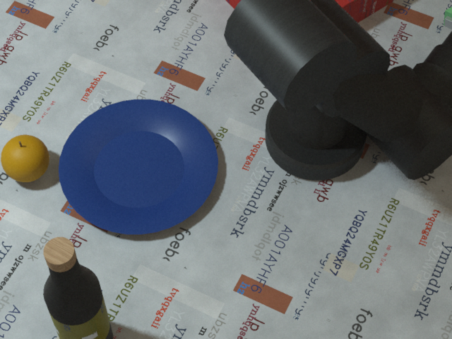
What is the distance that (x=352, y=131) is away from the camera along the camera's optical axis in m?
1.24

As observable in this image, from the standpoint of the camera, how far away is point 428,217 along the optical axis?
121.5cm

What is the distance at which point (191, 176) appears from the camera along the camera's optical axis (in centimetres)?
123.7

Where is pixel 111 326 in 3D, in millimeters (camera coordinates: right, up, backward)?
(-135, -186, -1138)

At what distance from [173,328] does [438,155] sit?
1.311 ft

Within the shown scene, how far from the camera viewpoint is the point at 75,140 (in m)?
1.26

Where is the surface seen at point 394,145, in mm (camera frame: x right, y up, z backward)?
(209, 29, -1193)

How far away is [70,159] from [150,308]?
9.09 inches

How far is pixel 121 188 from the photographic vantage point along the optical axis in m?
1.23

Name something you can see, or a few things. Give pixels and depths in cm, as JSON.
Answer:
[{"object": "bottle", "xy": [73, 294], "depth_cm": 97.8}]

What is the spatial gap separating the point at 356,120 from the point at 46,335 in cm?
44.5

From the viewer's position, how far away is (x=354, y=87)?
108.5 cm

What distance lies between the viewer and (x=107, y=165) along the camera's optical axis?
4.102 feet

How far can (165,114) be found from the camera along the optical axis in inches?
50.48

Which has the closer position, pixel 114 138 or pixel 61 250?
pixel 61 250

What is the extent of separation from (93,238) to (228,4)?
0.42m

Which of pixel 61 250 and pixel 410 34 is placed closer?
pixel 61 250
